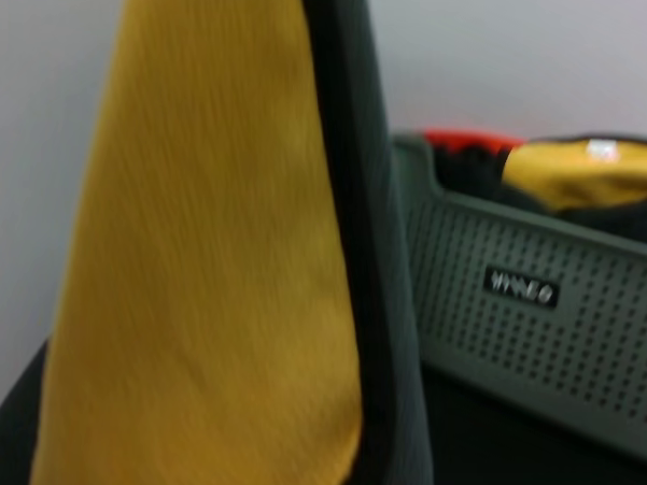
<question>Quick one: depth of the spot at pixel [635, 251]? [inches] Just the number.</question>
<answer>17.2</answer>
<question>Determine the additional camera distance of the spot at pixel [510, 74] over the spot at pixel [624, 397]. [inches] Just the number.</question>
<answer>9.7</answer>
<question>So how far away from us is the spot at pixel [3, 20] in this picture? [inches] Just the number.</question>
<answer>24.8</answer>
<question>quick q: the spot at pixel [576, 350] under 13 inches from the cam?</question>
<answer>no</answer>
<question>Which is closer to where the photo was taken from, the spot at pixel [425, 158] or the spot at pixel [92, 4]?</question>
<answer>spot at pixel [425, 158]</answer>
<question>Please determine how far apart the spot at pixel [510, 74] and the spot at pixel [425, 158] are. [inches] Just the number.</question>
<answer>9.9</answer>
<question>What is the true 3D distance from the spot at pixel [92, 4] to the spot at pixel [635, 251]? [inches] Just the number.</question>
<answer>20.8</answer>
